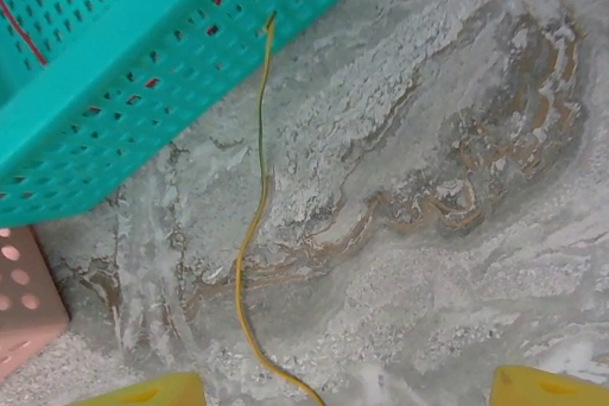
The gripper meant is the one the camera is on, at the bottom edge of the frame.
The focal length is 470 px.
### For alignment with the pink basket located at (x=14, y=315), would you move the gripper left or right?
left

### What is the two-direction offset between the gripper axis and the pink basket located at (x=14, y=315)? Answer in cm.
left by 15.7 centimeters, down by 6.5 centimeters

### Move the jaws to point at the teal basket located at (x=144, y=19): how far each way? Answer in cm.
left by 5.6 centimeters, up by 6.7 centimeters

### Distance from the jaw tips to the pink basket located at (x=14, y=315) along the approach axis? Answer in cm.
10.9 centimeters

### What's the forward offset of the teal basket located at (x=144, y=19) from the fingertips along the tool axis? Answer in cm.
7.0 centimeters

